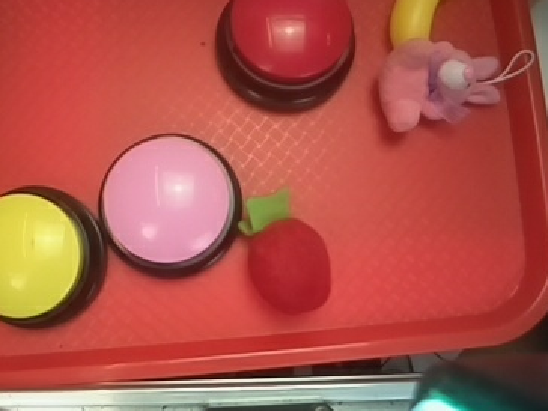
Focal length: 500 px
Q: How far does the camera sit from the spot at pixel <252, 115>?
A: 0.323 m.
Q: Estimate the real-world distance between the spot at pixel <207, 207> and the spot at pixel <79, 38>.
A: 0.144 m.
Q: Find the distance between the spot at pixel <79, 38> and the camera.
A: 0.320 m.
Q: What's the range from the camera to the spot at pixel <161, 182>?
A: 0.282 m.
Q: Can you tell how far the spot at pixel <163, 122> is from the camera?
A: 0.316 m.
Q: does the camera sit more than 0.2 m from the spot at pixel <151, 205>
Return a boolean.
A: True
